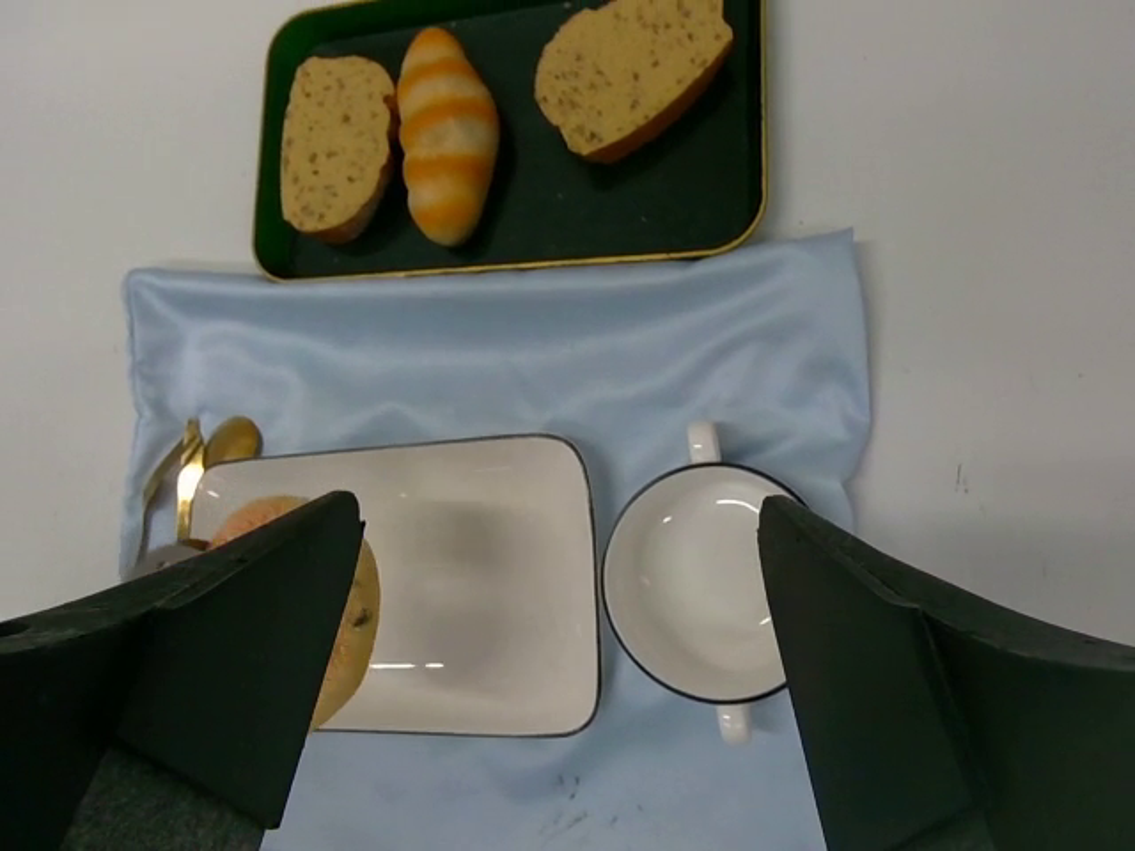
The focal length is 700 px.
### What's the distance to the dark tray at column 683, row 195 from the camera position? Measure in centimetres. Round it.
around 38 centimetres

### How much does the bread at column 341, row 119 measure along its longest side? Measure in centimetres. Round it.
around 11 centimetres

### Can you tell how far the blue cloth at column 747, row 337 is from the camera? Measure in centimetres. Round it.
around 35 centimetres

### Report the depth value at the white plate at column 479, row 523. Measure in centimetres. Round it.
around 38 centimetres

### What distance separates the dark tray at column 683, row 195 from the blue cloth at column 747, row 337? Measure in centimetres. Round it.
around 9 centimetres

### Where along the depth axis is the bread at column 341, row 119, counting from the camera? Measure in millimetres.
around 419 millimetres

